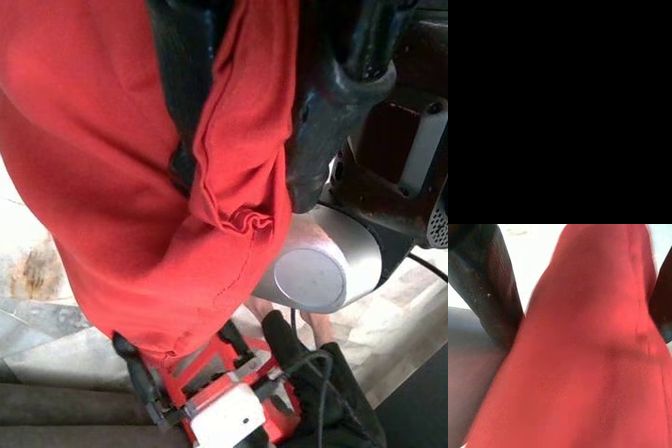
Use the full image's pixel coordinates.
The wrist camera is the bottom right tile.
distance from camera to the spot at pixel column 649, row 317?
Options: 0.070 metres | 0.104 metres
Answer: 0.070 metres
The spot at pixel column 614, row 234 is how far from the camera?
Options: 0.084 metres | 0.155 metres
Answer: 0.084 metres
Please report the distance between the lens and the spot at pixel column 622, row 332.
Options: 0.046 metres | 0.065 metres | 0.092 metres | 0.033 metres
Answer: 0.065 metres
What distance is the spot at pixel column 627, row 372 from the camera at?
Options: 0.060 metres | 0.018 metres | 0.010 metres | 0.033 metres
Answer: 0.060 metres
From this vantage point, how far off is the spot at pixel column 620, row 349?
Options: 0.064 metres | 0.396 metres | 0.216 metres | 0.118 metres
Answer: 0.064 metres
